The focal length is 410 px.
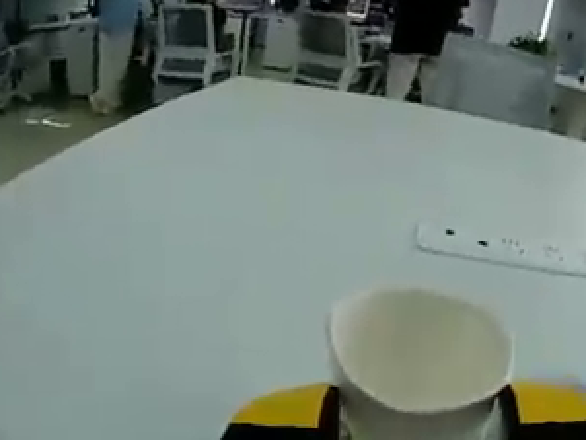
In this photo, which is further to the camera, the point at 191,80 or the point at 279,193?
the point at 191,80

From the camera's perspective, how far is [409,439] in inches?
3.75

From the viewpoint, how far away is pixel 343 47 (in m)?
2.459

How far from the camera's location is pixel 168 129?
1.895ft

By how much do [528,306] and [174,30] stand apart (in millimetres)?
2918

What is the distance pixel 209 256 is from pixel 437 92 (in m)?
1.354

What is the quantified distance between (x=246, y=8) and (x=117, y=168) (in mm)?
3177

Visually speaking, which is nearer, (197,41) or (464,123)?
(464,123)

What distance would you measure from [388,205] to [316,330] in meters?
0.193

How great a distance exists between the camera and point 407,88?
7.748ft

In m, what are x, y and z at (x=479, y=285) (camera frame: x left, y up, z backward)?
(-0.141, -0.052, -0.289)

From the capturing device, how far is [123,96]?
3.342 meters

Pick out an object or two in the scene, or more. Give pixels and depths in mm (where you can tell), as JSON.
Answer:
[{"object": "white table", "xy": [135, 269], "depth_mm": 293}, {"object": "flat power strip", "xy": [548, 257], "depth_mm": 323}, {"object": "paper cup", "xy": [419, 396]}]

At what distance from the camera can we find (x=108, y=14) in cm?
288.2

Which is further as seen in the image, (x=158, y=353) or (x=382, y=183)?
(x=382, y=183)

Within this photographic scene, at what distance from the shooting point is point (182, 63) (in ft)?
8.773

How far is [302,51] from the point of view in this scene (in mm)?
2643

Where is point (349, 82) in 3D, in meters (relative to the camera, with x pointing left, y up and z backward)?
(-0.337, 0.888, -2.552)
